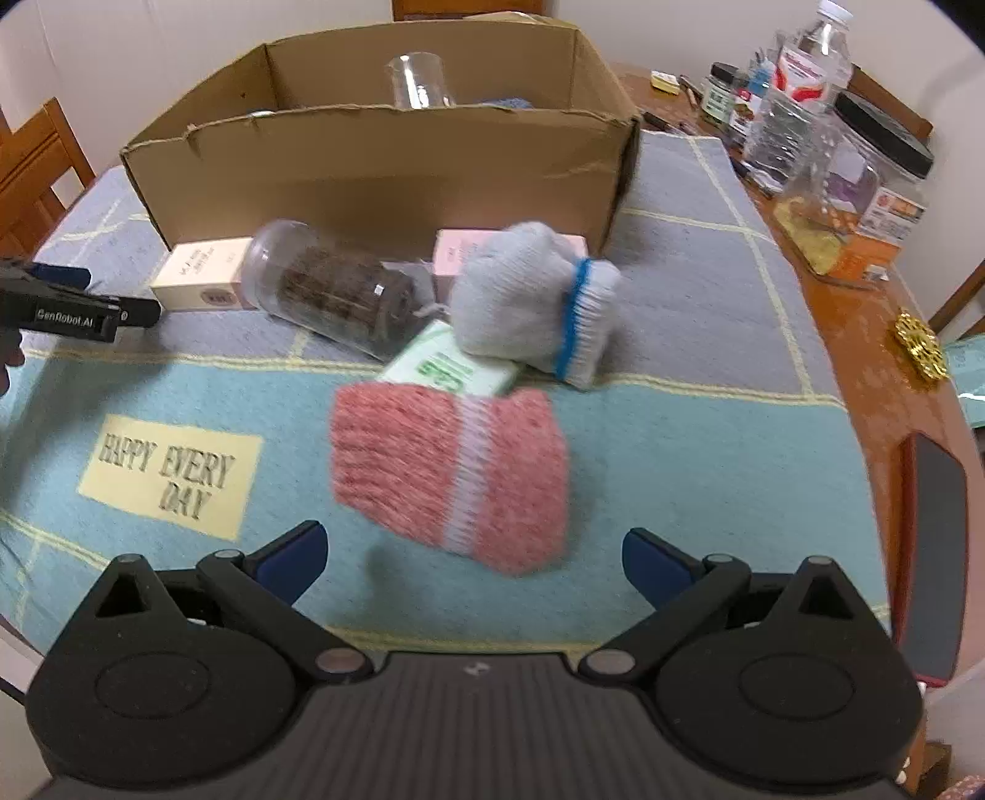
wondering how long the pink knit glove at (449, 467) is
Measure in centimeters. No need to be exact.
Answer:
about 8 cm
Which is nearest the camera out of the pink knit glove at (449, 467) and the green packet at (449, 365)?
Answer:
the pink knit glove
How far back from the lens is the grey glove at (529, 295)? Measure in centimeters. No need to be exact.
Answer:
about 16 cm
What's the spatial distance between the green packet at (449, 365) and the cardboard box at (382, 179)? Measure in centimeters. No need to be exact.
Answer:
about 11 cm
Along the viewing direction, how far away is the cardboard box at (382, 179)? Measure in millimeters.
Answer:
about 206 mm
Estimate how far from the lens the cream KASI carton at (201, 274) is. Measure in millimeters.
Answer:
about 229 mm
